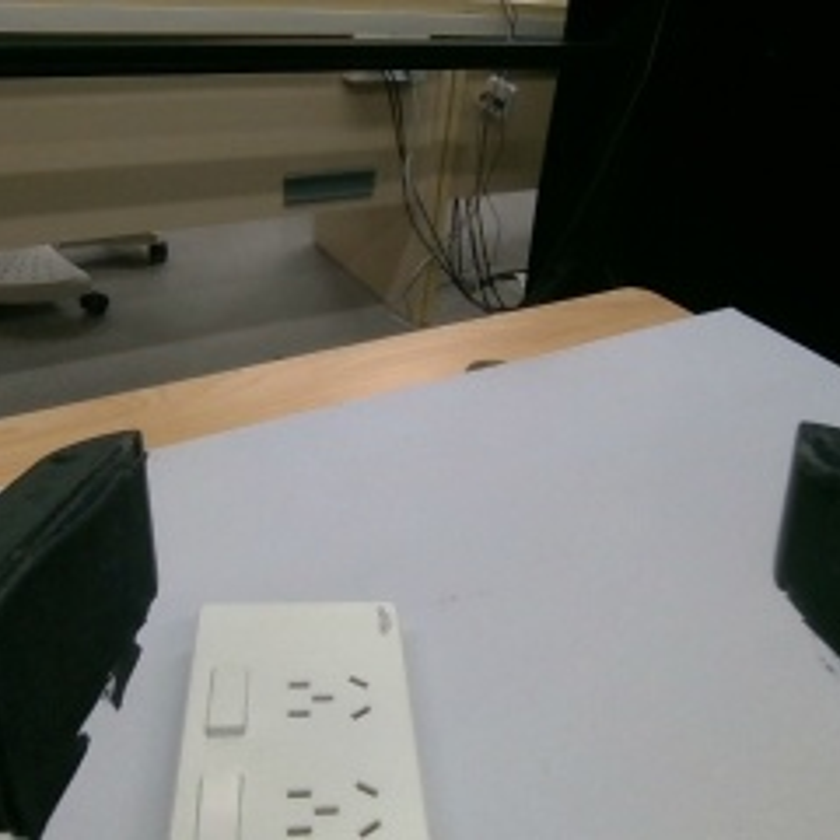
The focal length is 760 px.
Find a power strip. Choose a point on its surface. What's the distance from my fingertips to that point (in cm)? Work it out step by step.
Where the fingertips would meet: at (450, 470), depth ≈ 11.4 cm
Power strip: at (299, 768), depth ≈ 26.7 cm
Forward = object depth - fingertip depth = 26.7 - 11.4 = 15.3 cm
Right of the fingertips ≈ -4.0 cm
Down from the fingertips ≈ 11.5 cm
Straight-line distance = √(forward² + right² + down²) = √(15.3² + (-4.0)² + 11.5²) = 19.6 cm
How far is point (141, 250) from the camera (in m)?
2.159
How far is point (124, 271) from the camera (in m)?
2.057
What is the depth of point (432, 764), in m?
0.299
